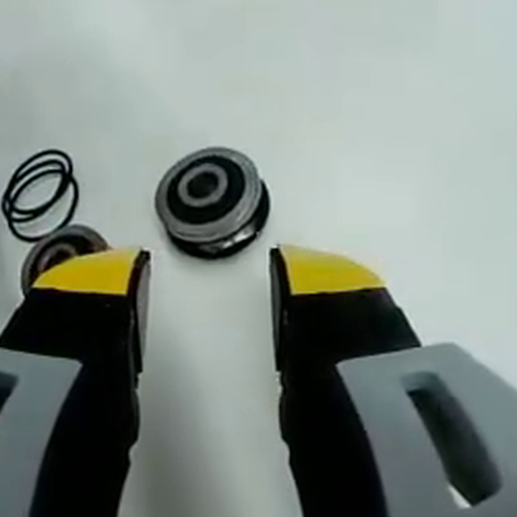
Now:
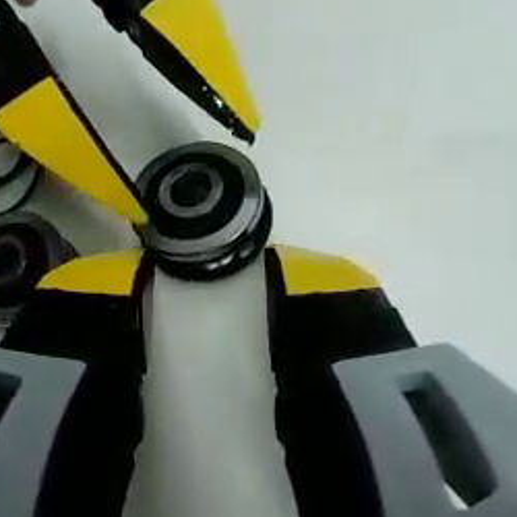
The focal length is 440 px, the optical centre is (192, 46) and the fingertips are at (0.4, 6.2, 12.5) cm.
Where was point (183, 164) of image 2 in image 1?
[197, 166]
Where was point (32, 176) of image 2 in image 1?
[71, 198]
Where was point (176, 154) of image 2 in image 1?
[192, 161]
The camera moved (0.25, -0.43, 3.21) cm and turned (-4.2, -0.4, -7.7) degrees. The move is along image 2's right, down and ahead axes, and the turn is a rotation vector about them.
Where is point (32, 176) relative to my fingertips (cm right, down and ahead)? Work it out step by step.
Match in image 1: (71, 198)
Lens distortion: noticeable, but triangulation still works here
Without the rotation = (71, 198) rotated by (4.2, 0.4, 7.7) degrees = (60, 146)
Disparity in y = 146 − 176 = -30 px
Pixels from centre = 146 − 46 = 100 px
Depth = (focal length × move down − pixels from centre × move ahead) ÷ disparity = (440 × (-0.43) − 100 × 3.21) ÷ (-30) = (-189.2 − 321) ÷ (-30) = -510.2 ÷ (-30) = 17.0 cm
Right of the camera ≈ -6.7 cm
Down from the camera ≈ 5.5 cm
Offset = (right, down, depth) − fingertips = (-6.7, 5.5, 17.0) − (0.4, 6.2, 12.5) = (-7.1, -0.7, 4.5) cm
Between the fingers? no
